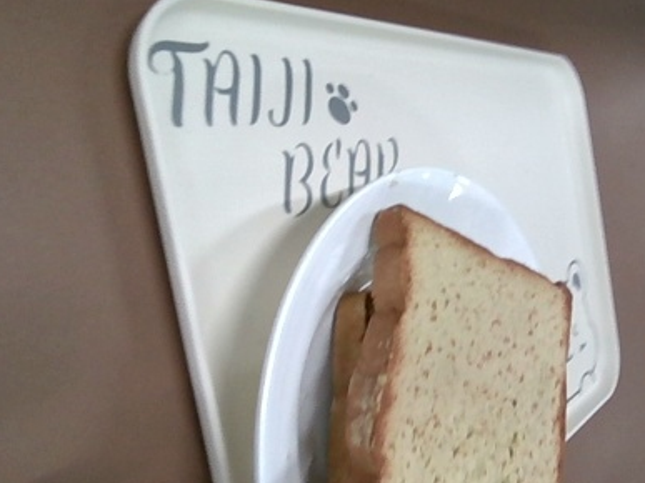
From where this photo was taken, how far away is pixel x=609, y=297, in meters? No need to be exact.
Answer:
The camera is 0.49 meters from pixel x=609, y=297.
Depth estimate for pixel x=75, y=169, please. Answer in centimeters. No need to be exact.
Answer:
Somewhere near 22 centimeters.
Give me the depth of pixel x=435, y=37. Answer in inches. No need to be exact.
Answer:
14 inches, roughly.
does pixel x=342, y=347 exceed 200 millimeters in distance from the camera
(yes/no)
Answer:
yes
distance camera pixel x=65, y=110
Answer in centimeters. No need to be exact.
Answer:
Looks like 22 centimeters.
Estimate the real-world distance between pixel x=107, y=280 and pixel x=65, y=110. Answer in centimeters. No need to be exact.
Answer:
Somewhere around 6 centimeters.
